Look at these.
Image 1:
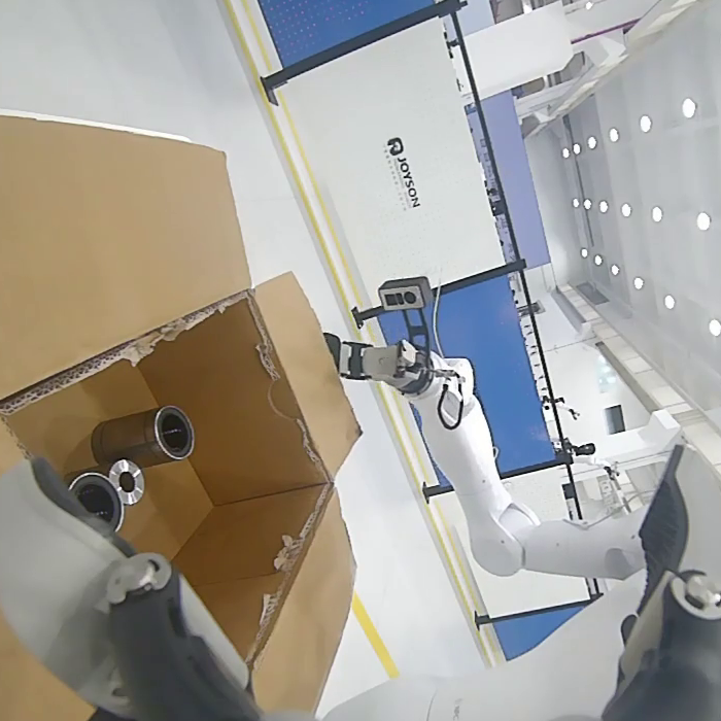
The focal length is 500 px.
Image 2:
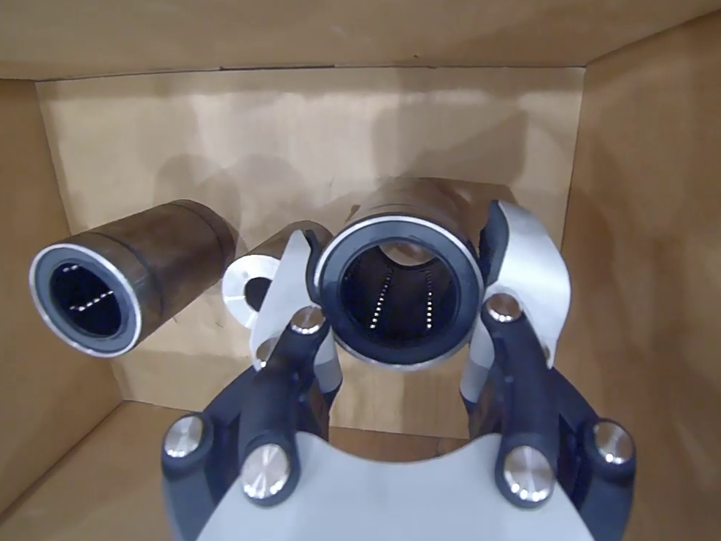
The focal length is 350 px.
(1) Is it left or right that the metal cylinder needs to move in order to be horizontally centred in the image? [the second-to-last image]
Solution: right
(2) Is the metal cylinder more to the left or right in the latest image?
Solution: left
